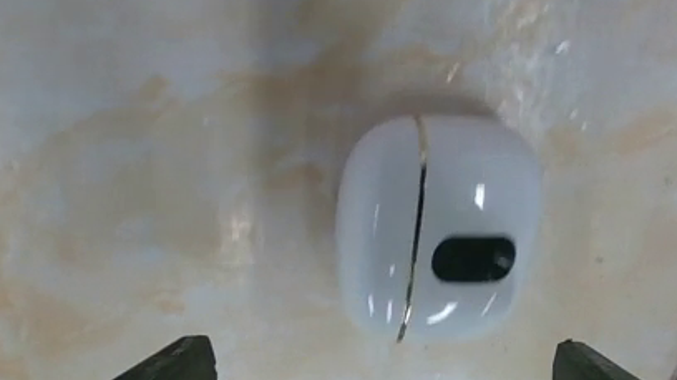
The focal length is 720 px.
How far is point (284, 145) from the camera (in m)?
0.161
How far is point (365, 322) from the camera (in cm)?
16.2
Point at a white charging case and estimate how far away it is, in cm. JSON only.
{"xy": [440, 181], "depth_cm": 14.5}
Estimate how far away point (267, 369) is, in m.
0.191
